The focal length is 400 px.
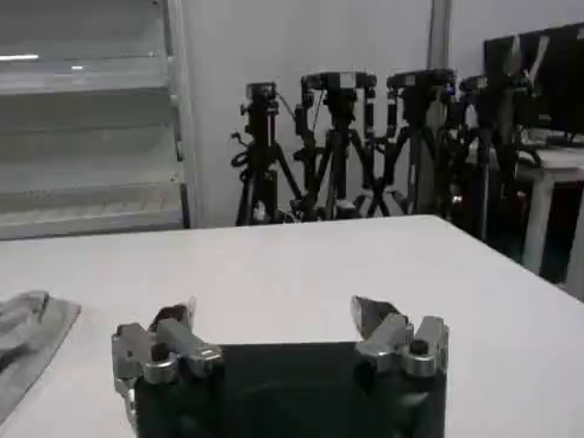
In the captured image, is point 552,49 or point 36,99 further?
point 552,49

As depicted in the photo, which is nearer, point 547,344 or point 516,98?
point 547,344

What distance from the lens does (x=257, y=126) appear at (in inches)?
47.10

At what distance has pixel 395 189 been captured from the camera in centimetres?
156.5

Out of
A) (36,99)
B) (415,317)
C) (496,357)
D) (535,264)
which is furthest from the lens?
(535,264)

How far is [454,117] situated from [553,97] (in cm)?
49.5

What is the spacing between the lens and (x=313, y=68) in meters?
1.64

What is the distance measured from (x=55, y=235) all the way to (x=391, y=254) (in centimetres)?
91.2

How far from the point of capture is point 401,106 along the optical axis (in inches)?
59.29

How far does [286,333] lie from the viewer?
1.351 feet

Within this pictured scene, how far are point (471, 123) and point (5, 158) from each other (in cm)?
162.7

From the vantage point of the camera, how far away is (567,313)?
1.454ft

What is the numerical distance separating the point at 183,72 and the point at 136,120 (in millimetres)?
237

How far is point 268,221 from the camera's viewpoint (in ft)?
3.87

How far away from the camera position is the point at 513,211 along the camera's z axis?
1360 millimetres

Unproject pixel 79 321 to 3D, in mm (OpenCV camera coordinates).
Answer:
(-242, 117, 429)

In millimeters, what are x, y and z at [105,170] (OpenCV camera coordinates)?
(-662, -170, 1356)

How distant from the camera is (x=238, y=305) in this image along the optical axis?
1.528ft

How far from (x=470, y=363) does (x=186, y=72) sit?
1289 millimetres

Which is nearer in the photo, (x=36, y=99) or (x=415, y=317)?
(x=415, y=317)

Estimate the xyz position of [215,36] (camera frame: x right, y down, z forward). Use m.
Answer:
(-0.294, -0.698, 1.501)

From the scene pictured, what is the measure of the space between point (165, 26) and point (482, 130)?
1.12 metres

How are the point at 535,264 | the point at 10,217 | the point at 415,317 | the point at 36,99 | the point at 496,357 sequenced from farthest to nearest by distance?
the point at 535,264 → the point at 36,99 → the point at 10,217 → the point at 415,317 → the point at 496,357
